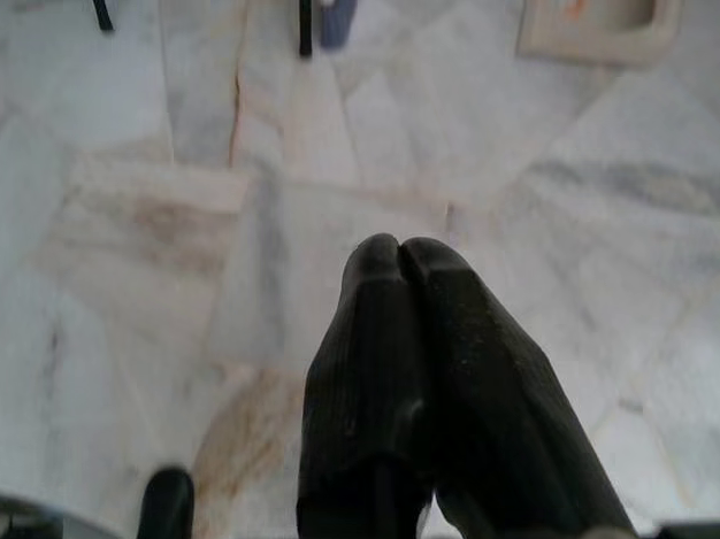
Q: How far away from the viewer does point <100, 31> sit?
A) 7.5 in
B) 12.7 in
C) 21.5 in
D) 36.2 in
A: D)
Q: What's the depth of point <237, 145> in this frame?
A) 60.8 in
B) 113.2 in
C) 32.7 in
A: C)
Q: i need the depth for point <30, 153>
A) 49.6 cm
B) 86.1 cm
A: B)
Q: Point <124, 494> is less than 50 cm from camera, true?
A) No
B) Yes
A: A)
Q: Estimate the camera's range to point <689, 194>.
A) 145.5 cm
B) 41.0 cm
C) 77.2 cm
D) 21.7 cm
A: C)
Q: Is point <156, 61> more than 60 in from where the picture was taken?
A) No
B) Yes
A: A)
